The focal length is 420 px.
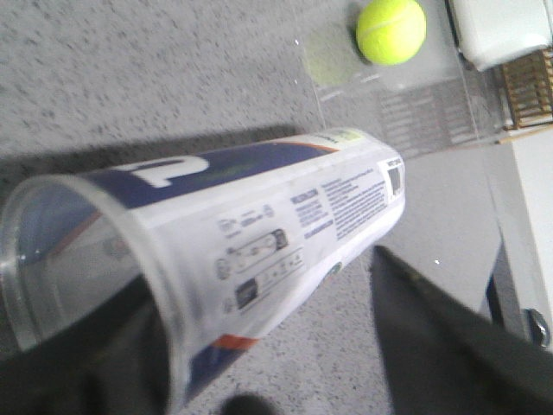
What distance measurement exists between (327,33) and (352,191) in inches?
9.46

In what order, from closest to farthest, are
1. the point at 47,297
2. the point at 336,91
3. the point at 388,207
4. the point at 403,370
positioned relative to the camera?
the point at 403,370
the point at 47,297
the point at 388,207
the point at 336,91

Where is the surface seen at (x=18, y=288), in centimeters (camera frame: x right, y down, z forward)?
(-8.4, 3.3, 13.9)

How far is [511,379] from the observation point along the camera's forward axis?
0.204ft

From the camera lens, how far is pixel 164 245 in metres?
0.100

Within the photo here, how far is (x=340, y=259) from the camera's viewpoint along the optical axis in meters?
0.174

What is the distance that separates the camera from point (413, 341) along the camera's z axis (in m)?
0.090

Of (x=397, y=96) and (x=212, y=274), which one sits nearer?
(x=212, y=274)

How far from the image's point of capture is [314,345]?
0.890 feet

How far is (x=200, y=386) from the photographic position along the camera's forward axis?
110mm

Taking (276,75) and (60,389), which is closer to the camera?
(60,389)

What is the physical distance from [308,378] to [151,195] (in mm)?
195

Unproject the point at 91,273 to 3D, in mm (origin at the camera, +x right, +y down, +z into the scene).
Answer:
(-65, 30, 149)

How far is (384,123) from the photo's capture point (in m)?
0.455

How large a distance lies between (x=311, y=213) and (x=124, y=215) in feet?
0.244

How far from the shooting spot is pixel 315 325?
277mm

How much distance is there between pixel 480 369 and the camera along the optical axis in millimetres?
68

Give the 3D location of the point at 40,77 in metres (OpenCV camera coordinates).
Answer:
(-0.090, -0.042, 0.163)

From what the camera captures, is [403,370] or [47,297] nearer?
[403,370]

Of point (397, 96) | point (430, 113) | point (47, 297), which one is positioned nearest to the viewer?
point (47, 297)

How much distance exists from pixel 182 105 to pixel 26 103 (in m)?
0.077

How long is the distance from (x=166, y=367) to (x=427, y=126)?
0.557 m
